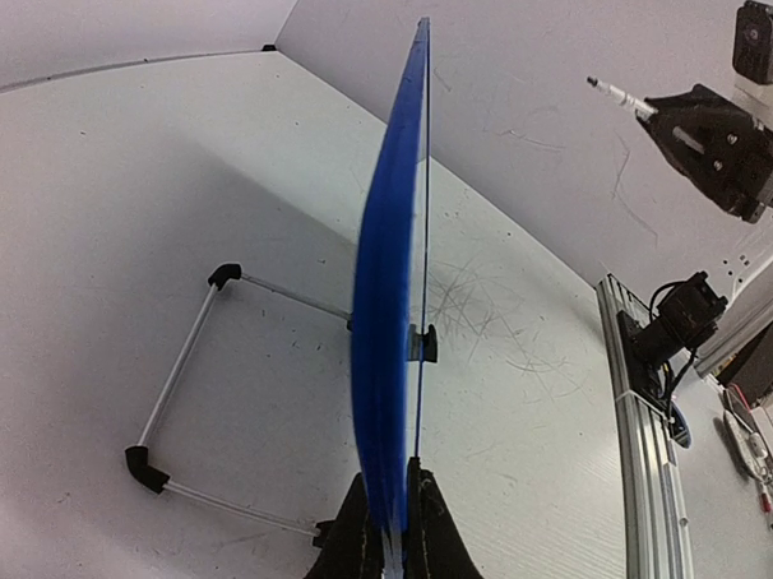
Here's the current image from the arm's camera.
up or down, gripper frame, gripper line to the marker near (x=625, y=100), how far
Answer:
0.081 m up
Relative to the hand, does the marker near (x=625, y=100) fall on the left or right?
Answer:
right
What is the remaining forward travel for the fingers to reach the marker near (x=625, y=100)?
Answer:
0.173 m
